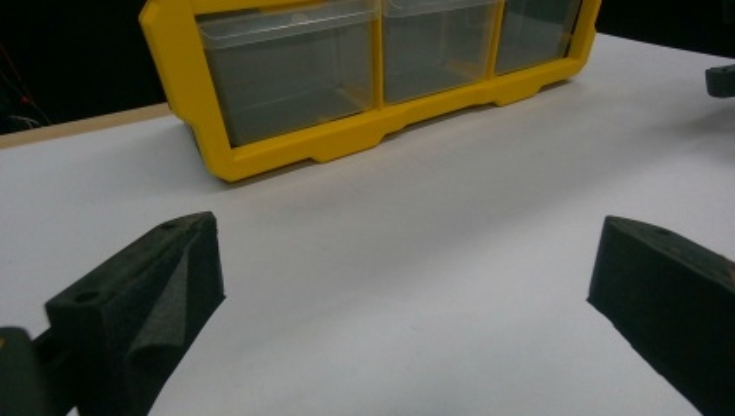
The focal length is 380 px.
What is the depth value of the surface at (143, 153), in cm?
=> 31.4 centimeters
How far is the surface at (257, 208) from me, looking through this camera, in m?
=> 0.246 meters
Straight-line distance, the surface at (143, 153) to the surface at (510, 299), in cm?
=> 30.3 centimeters
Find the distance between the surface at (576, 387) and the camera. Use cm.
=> 14.6 centimeters
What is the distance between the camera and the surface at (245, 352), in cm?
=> 16.3 centimeters
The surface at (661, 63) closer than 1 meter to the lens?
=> yes
